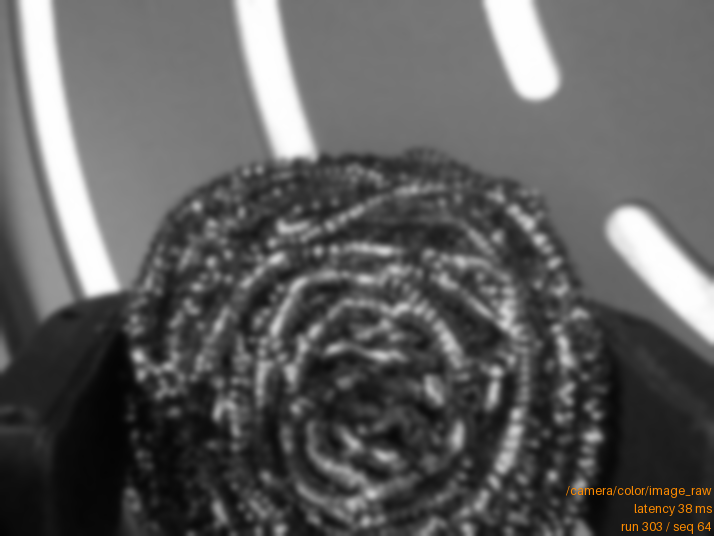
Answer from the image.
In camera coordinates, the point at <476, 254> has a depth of 3.0 in.
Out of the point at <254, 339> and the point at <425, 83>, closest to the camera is the point at <254, 339>.
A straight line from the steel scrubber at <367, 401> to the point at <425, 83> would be 2.7 in long.
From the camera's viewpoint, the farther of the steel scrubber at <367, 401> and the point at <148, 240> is the point at <148, 240>.
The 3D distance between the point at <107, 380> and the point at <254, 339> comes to 0.7 in.
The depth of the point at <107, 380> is 3.0 in.
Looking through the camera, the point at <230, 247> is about 2.9 in away.
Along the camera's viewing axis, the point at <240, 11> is 5.0 in out.
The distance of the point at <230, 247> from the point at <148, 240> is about 2.3 in.
